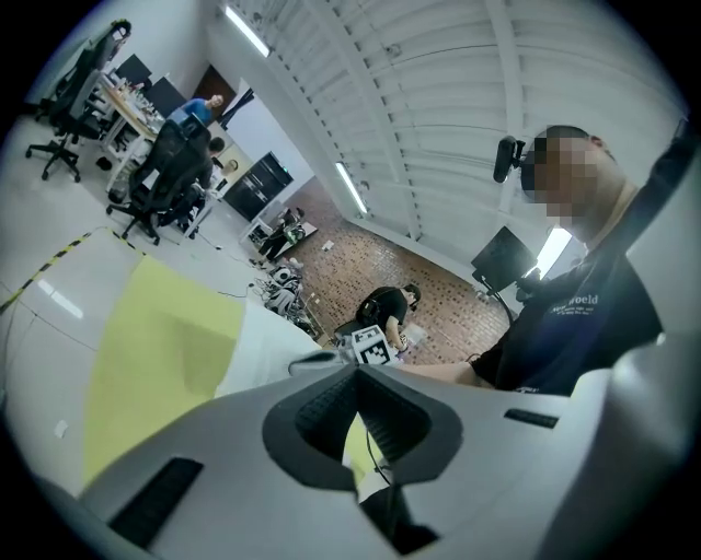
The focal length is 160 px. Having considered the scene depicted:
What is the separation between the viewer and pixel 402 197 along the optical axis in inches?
99.37

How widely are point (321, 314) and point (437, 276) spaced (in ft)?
7.90

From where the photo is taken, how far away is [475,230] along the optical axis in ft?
6.84

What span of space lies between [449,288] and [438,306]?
383 mm

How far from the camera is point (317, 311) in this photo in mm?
3521

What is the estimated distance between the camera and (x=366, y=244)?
387.5 centimetres

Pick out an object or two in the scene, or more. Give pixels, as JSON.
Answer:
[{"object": "table", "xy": [164, 351]}]

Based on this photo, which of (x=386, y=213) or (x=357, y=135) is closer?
(x=357, y=135)

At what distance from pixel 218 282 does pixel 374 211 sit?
374.8 centimetres

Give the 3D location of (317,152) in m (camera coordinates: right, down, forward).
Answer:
(-0.801, -2.860, 3.046)

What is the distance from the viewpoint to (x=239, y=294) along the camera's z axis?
76.14 inches

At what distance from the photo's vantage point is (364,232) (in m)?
4.11

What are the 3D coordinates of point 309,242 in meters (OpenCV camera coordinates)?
(-1.373, -1.243, 4.971)

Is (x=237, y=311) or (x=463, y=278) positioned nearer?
(x=237, y=311)

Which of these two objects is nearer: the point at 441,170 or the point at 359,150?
the point at 441,170

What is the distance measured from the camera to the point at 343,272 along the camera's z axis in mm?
3755

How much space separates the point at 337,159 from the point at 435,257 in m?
2.85

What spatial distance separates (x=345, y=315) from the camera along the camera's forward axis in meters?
3.18
